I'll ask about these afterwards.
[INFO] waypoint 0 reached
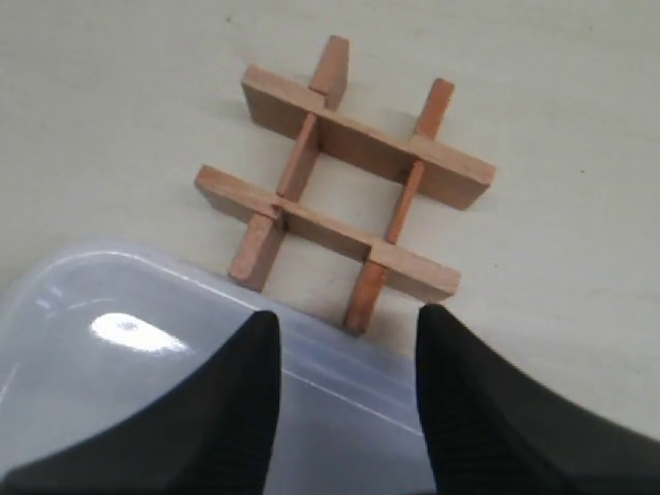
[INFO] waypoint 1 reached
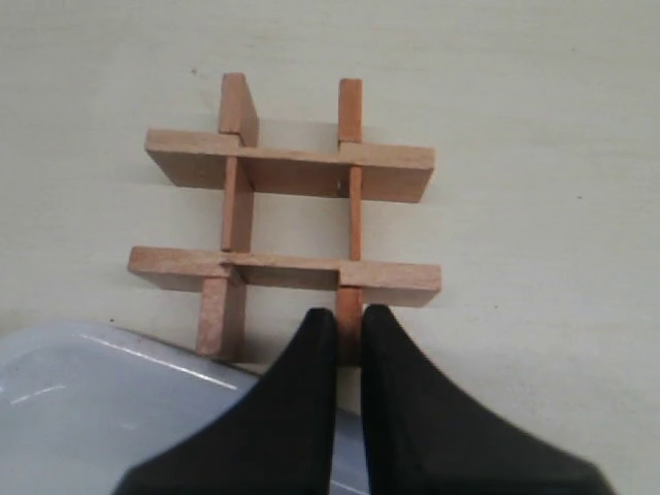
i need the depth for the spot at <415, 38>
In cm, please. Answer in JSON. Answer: {"answer_cm": 17.8}
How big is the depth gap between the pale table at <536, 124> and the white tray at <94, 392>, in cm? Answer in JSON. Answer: {"answer_cm": 3.0}
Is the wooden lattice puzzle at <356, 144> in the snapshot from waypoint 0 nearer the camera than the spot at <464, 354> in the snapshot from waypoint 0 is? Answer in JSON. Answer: {"answer": false}
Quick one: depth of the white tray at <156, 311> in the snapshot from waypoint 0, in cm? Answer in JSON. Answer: {"answer_cm": 15.1}
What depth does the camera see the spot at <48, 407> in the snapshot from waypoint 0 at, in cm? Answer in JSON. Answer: {"answer_cm": 14.7}
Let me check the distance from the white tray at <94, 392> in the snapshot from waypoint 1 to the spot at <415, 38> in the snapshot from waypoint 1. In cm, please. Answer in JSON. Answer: {"answer_cm": 14.9}
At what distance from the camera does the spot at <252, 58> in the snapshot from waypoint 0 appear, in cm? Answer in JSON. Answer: {"answer_cm": 17.3}
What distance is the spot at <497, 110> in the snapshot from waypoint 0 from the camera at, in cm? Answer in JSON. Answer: {"answer_cm": 17.2}
